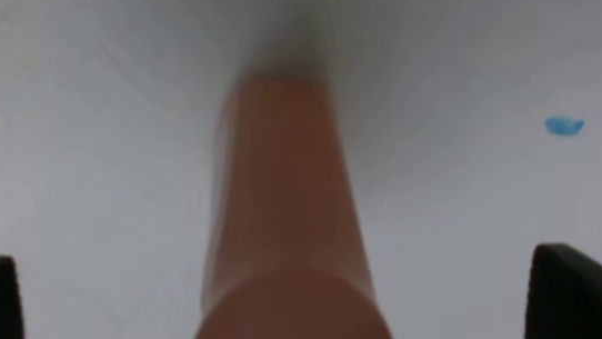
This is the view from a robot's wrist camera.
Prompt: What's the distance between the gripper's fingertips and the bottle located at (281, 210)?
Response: 1.7 cm

